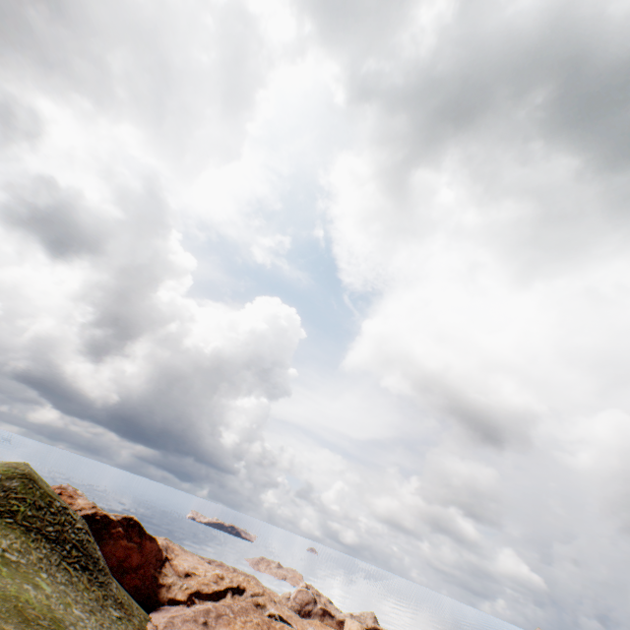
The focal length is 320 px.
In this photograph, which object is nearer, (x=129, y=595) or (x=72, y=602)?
(x=72, y=602)

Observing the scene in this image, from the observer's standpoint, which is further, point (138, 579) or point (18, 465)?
point (138, 579)

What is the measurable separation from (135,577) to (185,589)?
40.2 feet

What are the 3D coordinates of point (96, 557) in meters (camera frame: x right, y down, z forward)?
(-24.88, 27.68, 35.94)

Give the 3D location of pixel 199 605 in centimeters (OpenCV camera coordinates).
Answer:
(-1992, 5010, 5425)

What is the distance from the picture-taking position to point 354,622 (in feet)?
243

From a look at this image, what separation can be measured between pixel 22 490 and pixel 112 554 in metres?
19.8

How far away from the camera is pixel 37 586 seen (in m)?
25.2

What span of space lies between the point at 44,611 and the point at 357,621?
267ft

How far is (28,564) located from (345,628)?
252 feet

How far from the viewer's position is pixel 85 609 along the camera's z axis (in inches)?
1097

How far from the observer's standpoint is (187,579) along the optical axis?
61312 millimetres

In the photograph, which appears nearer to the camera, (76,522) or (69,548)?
(69,548)

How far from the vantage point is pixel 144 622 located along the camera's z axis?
36.1 metres

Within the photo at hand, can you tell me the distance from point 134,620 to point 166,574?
2713 cm

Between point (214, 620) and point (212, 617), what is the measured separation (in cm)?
50

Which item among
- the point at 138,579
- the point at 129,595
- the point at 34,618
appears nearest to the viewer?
the point at 34,618

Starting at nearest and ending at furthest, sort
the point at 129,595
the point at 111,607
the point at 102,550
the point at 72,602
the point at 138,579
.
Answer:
1. the point at 72,602
2. the point at 111,607
3. the point at 129,595
4. the point at 102,550
5. the point at 138,579

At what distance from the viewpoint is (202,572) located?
6569 centimetres

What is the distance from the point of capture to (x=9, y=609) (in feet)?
63.8

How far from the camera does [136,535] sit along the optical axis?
49.6 meters

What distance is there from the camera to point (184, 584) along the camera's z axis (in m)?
56.2

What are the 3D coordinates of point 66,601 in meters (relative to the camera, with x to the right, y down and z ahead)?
(-20.89, 24.11, 26.47)
